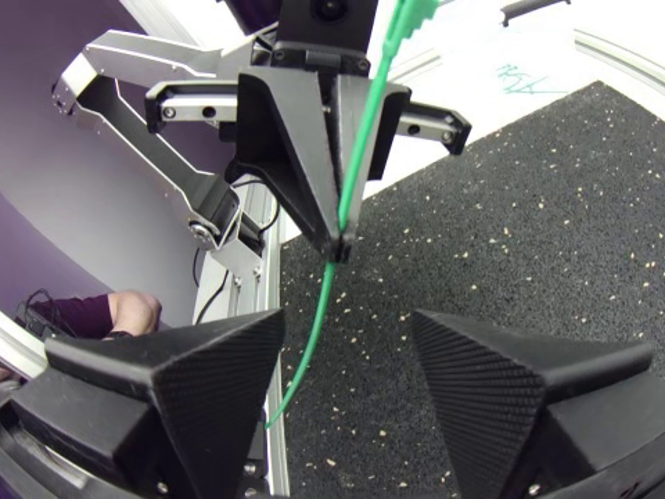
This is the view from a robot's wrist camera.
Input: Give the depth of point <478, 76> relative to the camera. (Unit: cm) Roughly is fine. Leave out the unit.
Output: 49
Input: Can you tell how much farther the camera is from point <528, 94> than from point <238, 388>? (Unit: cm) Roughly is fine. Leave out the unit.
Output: 31
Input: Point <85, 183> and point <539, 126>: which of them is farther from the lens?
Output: point <85, 183>
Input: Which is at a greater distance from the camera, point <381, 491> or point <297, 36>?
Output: point <381, 491>
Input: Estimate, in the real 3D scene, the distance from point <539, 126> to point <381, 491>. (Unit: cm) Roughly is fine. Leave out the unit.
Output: 46
